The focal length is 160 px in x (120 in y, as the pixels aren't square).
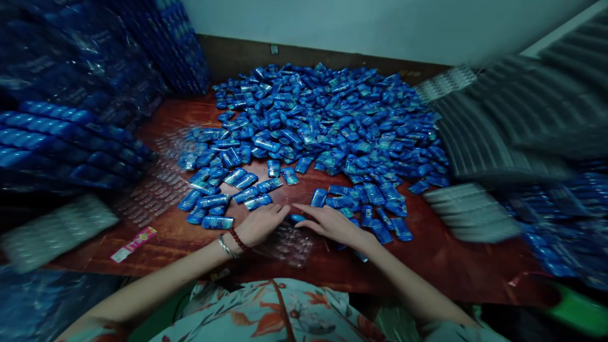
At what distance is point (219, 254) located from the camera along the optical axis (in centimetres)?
24.9

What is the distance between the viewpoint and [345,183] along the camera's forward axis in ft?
1.620

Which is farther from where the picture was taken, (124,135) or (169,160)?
(169,160)

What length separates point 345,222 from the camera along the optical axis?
1.010ft

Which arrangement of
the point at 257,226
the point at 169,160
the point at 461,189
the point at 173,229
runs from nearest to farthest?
the point at 257,226, the point at 173,229, the point at 169,160, the point at 461,189

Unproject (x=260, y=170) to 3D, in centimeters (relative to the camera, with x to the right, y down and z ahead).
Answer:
(-13.2, -0.2, 46.6)

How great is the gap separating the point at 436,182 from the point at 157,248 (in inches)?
31.23

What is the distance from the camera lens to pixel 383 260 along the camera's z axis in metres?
0.283

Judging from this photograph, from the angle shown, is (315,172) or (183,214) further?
(315,172)

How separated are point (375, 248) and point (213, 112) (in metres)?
0.701

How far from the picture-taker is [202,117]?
0.528 meters

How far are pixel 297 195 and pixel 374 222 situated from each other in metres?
0.215

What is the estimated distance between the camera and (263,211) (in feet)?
1.019

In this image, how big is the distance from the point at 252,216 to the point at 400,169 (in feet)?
1.542

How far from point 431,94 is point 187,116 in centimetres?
93.5

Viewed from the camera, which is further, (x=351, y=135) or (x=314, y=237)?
(x=351, y=135)

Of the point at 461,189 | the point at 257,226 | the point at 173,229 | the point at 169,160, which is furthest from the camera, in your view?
the point at 461,189

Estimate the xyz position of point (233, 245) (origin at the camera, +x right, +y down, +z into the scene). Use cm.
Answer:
(-11.9, 16.6, 25.8)

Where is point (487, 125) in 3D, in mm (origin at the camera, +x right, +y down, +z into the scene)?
(476, -161, 489)

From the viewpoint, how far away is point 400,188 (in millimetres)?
535

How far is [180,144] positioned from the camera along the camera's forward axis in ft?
1.392

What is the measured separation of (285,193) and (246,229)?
18.3 centimetres

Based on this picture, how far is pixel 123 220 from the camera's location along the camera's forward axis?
0.331m
